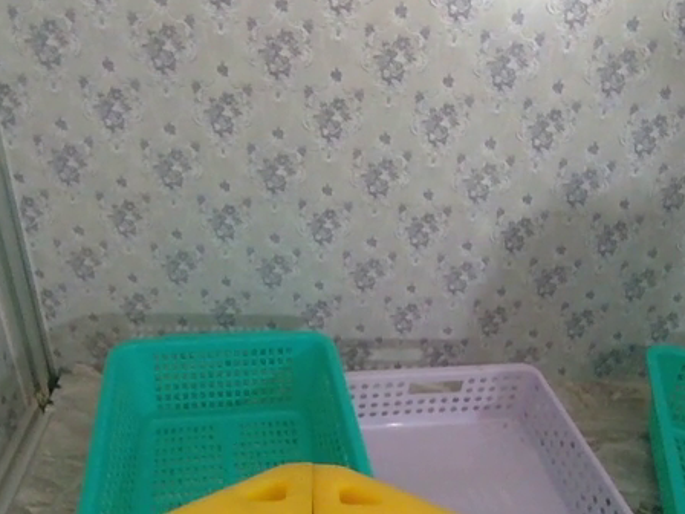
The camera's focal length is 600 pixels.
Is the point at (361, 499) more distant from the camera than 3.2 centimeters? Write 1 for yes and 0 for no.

1

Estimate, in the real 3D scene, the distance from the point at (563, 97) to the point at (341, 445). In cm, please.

About 43.2 centimeters

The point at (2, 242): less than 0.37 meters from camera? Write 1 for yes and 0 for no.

0

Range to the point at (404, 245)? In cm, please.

About 73.1 centimeters

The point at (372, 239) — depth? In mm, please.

About 724 millimeters

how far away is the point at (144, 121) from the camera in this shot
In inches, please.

About 24.8 inches

